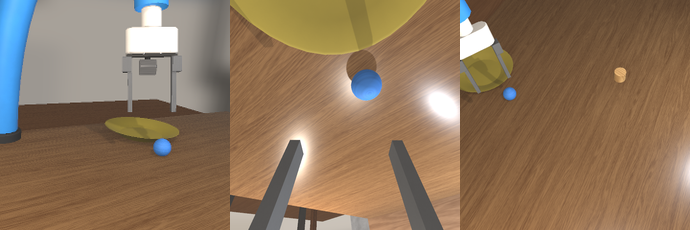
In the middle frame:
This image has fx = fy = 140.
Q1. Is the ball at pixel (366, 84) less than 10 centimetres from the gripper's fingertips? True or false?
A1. True.

